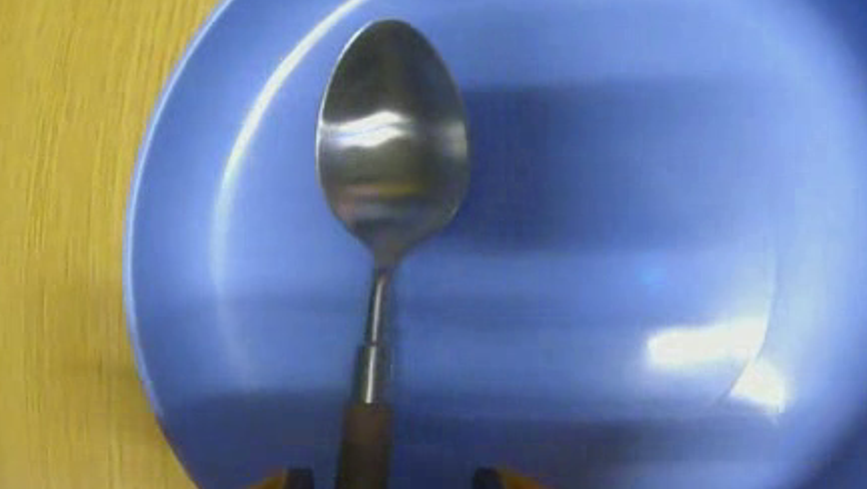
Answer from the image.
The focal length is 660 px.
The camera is 0.158 m above the table.
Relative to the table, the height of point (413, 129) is 0.021 m.
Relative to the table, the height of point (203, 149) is 0.022 m.
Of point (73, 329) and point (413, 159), point (73, 329) is lower.
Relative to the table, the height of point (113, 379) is 0.000 m.
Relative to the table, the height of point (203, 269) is 0.017 m.
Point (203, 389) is 0.022 m above the table.
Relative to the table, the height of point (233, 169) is 0.015 m.
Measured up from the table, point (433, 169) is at 0.018 m.
